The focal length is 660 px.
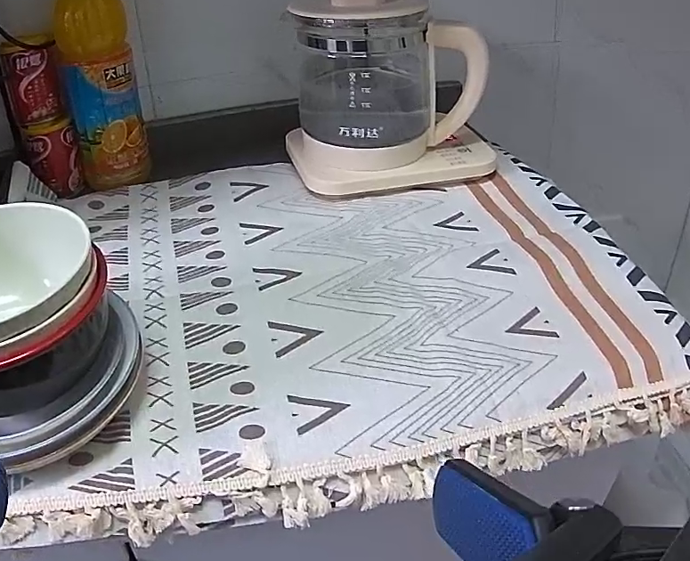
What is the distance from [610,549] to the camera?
0.083m

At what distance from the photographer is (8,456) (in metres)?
0.368

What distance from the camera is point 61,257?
443 millimetres

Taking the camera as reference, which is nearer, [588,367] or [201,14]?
[588,367]

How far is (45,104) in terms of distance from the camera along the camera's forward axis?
0.670 m

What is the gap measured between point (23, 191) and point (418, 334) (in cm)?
42.7

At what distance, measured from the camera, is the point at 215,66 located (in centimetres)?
77.6

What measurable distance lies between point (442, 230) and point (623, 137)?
0.578 metres

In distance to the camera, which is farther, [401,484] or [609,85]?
[609,85]

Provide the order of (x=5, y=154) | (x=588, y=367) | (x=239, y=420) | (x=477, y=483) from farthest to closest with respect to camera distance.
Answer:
1. (x=5, y=154)
2. (x=588, y=367)
3. (x=239, y=420)
4. (x=477, y=483)

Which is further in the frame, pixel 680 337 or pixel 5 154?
pixel 5 154

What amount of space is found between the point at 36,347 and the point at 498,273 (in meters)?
0.396

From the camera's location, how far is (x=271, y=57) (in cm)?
79.2

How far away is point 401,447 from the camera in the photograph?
44.3 centimetres

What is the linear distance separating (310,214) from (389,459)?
0.309 m

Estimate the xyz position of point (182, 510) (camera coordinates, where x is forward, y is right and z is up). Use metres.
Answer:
(0.410, -0.103, -0.152)

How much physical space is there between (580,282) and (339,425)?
0.889 feet

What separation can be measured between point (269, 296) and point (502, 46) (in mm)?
549

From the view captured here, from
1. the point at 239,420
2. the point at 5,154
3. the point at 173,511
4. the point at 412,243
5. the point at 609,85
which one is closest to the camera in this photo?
the point at 173,511

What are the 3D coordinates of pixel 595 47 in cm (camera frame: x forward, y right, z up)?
(92.3, 39.4, 35.0)

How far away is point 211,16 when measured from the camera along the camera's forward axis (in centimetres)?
73.8

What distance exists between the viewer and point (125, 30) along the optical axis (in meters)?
0.650

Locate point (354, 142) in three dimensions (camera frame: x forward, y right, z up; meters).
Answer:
(0.677, 0.012, 0.141)
